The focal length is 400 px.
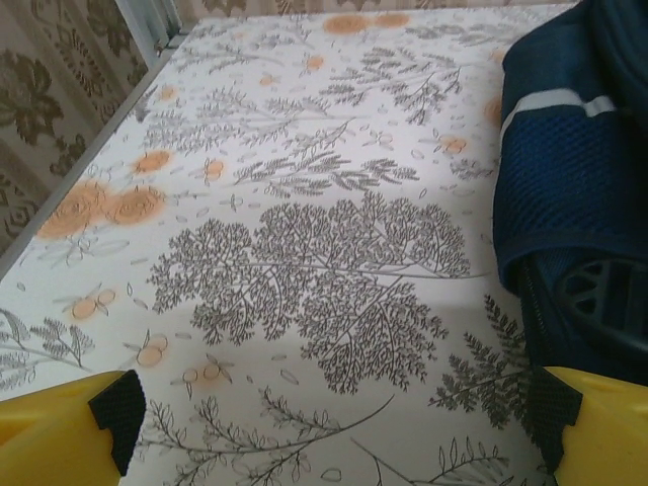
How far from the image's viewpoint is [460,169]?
221 millimetres

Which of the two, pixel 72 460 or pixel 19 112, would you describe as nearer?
pixel 72 460

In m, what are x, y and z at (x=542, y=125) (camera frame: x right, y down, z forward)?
(0.090, -0.050, 0.164)

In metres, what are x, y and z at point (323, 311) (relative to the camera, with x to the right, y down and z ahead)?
(-0.002, 0.030, 0.176)

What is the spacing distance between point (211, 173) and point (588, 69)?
8.08 inches

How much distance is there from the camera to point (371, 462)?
138 mm

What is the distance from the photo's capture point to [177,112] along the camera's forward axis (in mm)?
289

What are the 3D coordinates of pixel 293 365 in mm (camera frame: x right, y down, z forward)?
(-14, 50, 163)

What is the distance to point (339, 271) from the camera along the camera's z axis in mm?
189

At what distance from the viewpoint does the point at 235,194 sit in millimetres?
229

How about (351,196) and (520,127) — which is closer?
(520,127)

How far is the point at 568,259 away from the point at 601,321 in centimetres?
2.5

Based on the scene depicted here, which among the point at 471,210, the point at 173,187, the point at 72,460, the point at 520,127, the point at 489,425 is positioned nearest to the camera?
the point at 72,460

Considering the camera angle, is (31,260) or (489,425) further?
(31,260)

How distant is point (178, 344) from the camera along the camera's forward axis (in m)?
0.174

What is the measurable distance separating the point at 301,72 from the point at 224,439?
10.25 inches

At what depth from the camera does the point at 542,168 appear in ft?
0.498

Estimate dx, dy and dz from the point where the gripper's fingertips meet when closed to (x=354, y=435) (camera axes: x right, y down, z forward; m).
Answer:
(0.008, 0.036, 0.050)

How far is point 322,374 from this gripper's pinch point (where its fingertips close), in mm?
68

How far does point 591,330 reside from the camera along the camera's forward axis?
0.113 m

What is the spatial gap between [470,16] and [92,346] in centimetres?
36.6

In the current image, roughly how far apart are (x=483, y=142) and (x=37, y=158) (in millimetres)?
333

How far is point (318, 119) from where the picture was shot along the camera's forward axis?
264 millimetres

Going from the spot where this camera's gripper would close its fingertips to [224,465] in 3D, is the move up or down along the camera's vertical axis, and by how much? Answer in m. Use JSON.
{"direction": "down", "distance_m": 0.046}

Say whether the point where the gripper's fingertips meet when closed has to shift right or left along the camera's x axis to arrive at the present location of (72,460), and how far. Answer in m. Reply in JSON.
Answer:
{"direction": "left", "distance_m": 0.048}

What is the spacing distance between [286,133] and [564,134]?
16.2cm

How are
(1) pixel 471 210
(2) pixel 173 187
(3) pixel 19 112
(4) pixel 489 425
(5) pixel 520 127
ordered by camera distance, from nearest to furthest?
(4) pixel 489 425 < (5) pixel 520 127 < (1) pixel 471 210 < (2) pixel 173 187 < (3) pixel 19 112
